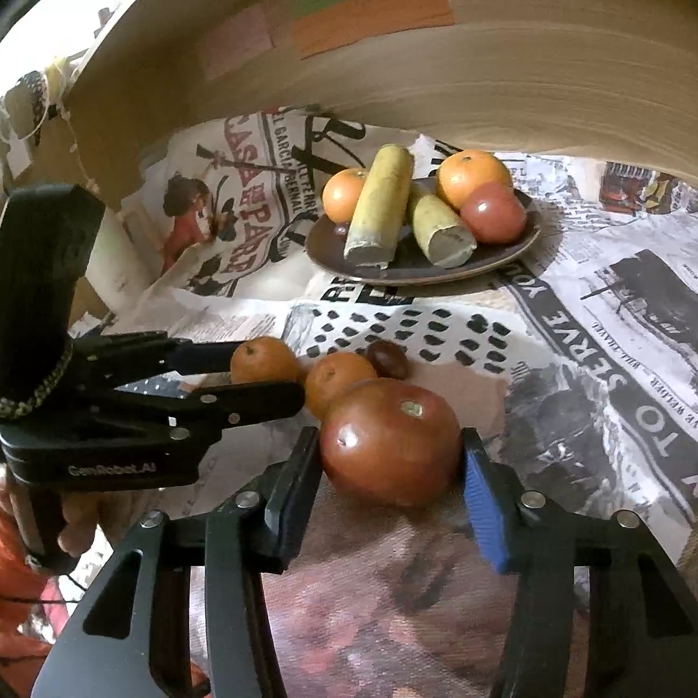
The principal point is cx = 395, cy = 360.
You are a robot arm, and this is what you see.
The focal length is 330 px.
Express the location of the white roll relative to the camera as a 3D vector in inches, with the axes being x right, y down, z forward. (-14.0, -5.0, 12.0)
